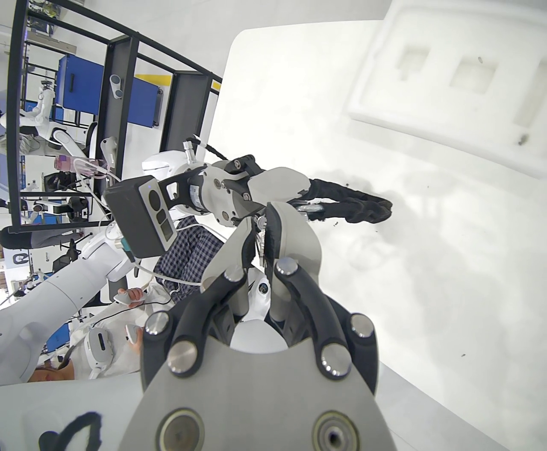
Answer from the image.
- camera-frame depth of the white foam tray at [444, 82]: 11.2 in
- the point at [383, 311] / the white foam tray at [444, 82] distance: 15.9 in
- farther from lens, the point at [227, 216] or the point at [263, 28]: the point at [263, 28]
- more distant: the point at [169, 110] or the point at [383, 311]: the point at [169, 110]
